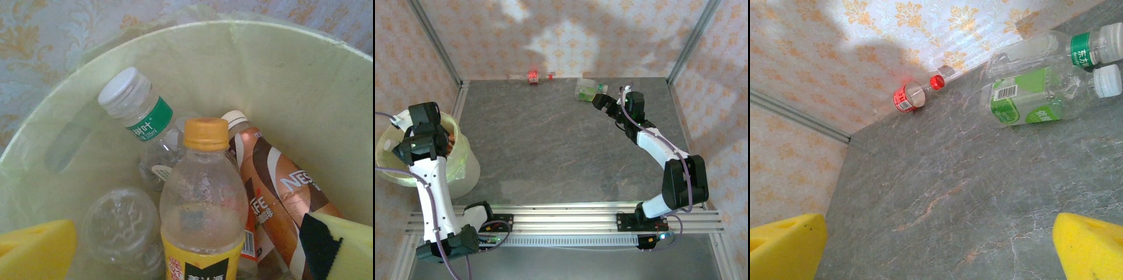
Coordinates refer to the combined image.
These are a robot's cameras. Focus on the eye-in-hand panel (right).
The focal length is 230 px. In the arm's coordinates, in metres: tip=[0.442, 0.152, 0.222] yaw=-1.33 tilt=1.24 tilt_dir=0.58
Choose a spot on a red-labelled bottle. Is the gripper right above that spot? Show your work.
Red-labelled bottle: at (910, 97)
Going straight down, the gripper lands at: (1089, 271)
Gap right in the picture ≈ -0.226 m
Gap up in the picture ≈ 0.357 m
Picture right, in the arm's axes = (cos(yaw), sin(yaw)) = (cos(-1.33), sin(-1.33)) = (0.238, -0.971)
Picture up, in the arm's axes = (-sin(yaw), cos(yaw)) = (0.971, 0.238)
Move = gap right × picture right + gap up × picture up = -0.226 × (0.238, -0.971) + 0.357 × (0.971, 0.238) = (0.293, 0.304) m
Target = tip + move = (0.442, 0.152) + (0.293, 0.304) = (0.735, 0.456) m
Length of the move = √(0.293² + 0.304²) = 0.422 m
Lined up (within 0.02 m)? 0.422 ≥ 0.02, so no
